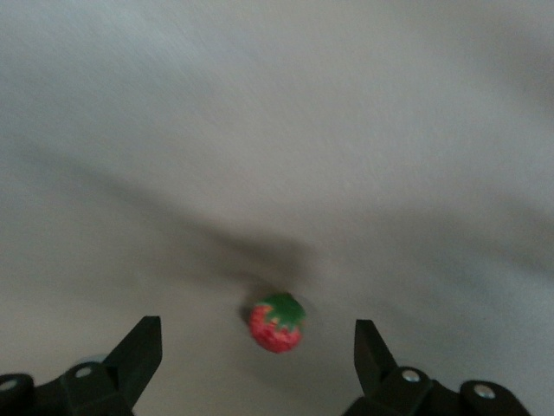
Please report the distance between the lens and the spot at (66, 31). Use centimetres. 16.8 cm or so.
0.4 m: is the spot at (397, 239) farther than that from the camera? no
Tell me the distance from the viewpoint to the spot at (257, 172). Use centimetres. 18.6 cm or so.
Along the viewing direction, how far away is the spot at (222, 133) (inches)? It's about 7.1 in away.
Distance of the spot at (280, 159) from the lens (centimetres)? 18.5 cm from the camera.
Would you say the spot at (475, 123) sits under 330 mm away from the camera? yes
